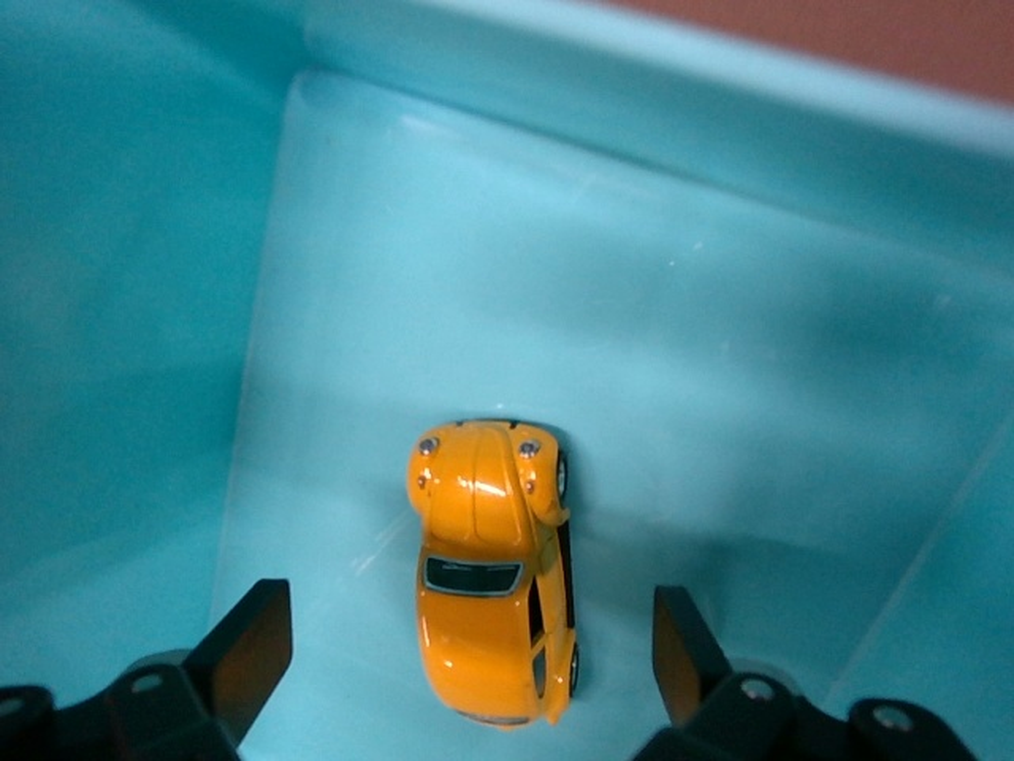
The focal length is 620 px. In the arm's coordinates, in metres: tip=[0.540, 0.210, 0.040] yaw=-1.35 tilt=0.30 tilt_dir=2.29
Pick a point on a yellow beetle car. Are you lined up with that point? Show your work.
Yellow beetle car: at (488, 588)
Going straight down, the gripper lands at: (483, 601)
Error right in the picture ≈ 0.001 m
Error up in the picture ≈ 0.003 m
Picture right, in the arm's axes = (cos(yaw), sin(yaw)) = (cos(-1.35), sin(-1.35)) = (0.219, -0.976)
Picture up, in the arm's axes = (-sin(yaw), cos(yaw)) = (0.976, 0.219)
Move = error right × picture right + error up × picture up = 0.001 × (0.219, -0.976) + 0.003 × (0.976, 0.219) = (0.003, 0.000) m
New position = tip + move = (0.540, 0.210) + (0.003, 0.000) = (0.543, 0.210) m
Length of the move = √(0.003² + 0.000²) = 0.003 m
Lined up (within 0.02 m)? 0.003 < 0.02, so yes
